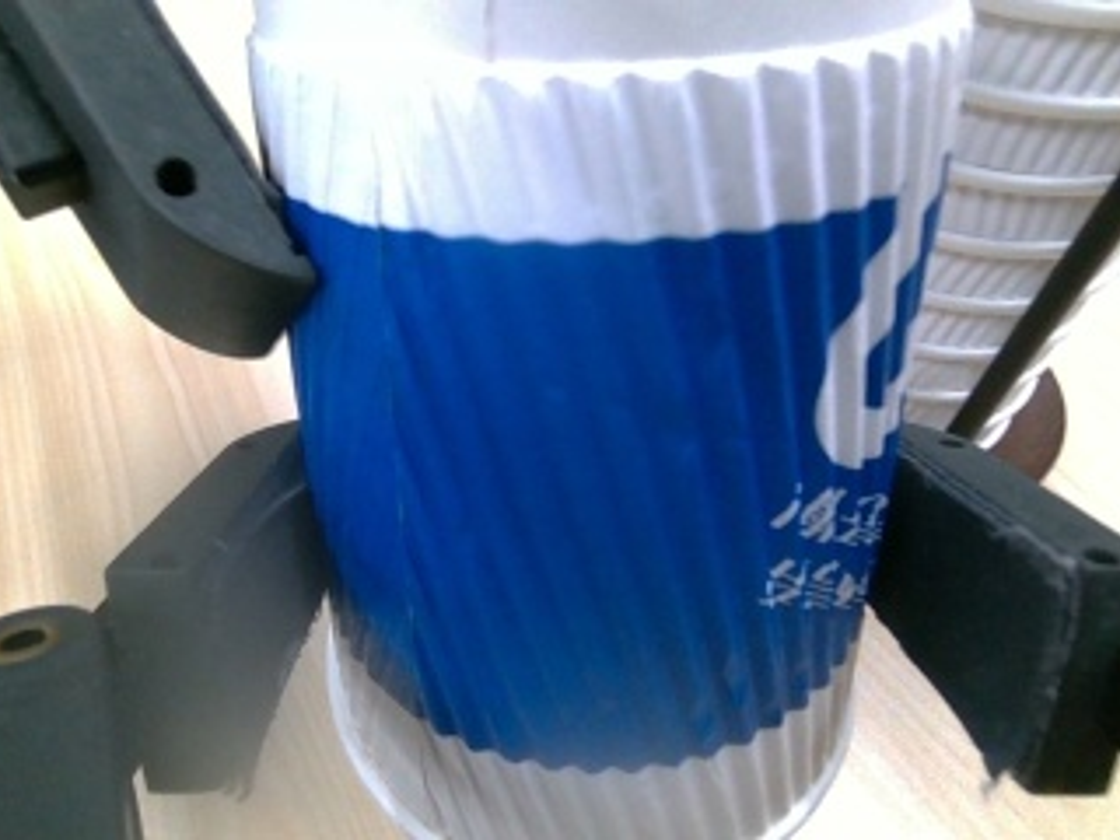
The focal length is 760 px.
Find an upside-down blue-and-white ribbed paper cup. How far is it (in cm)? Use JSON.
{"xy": [586, 439], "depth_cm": 5.7}
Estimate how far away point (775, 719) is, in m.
0.07
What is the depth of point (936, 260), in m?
0.16
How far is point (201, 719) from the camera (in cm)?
6.5
